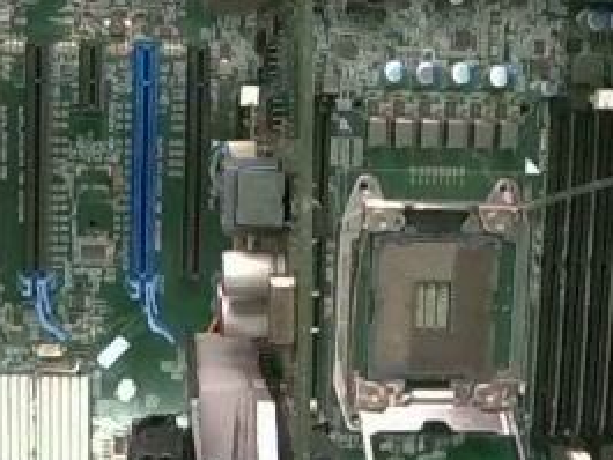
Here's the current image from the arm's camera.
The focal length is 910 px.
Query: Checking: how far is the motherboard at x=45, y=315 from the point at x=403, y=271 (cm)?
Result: ~14.1 centimeters
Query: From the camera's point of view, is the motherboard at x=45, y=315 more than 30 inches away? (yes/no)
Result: No
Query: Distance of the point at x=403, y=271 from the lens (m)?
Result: Close to 0.370 meters.
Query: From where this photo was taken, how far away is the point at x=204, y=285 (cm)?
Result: Its depth is about 35.6 centimeters.
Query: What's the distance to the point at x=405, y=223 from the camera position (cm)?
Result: Maybe 36.8 centimeters.
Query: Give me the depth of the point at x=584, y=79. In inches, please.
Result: About 14.6 inches.
